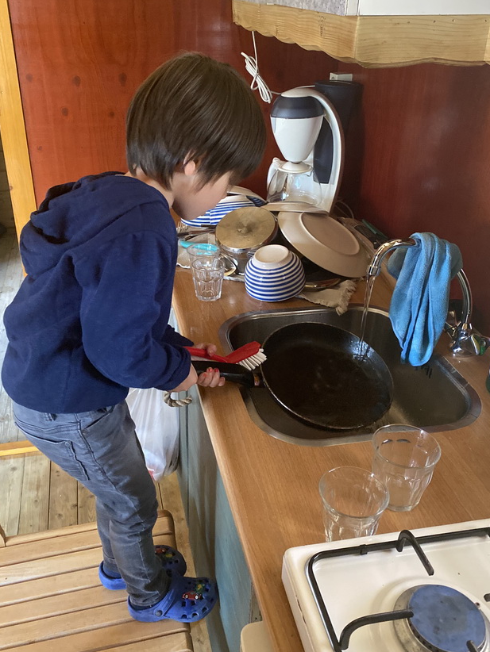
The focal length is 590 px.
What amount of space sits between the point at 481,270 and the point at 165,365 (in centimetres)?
64

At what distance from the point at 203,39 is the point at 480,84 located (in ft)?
3.15

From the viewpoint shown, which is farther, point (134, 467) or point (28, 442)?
point (28, 442)

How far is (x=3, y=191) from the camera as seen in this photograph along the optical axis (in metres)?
3.85

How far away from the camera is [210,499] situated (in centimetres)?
124

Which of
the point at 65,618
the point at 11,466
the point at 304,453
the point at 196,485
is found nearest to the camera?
the point at 304,453

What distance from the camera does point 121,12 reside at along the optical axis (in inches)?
65.2

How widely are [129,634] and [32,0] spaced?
1576 mm

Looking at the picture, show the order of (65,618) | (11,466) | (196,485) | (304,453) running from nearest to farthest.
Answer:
(304,453), (65,618), (196,485), (11,466)

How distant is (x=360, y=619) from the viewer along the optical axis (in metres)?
0.57

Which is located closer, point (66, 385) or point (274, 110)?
point (66, 385)

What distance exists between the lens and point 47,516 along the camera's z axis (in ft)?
6.04

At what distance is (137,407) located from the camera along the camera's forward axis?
164cm

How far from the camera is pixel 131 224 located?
2.74ft

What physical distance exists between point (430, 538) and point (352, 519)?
0.10 metres

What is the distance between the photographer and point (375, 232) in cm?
154

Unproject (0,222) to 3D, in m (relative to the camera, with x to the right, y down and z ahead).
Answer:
(-1.63, -0.69, 3.87)

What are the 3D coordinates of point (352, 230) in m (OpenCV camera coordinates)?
(0.27, -0.24, 1.51)

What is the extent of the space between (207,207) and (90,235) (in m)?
0.27

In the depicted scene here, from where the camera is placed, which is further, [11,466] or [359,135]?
[11,466]

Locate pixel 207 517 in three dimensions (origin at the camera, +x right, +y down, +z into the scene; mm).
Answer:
(-83, 423, 1314)

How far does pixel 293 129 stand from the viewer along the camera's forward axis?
1479 mm

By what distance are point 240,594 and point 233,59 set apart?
1.50 m
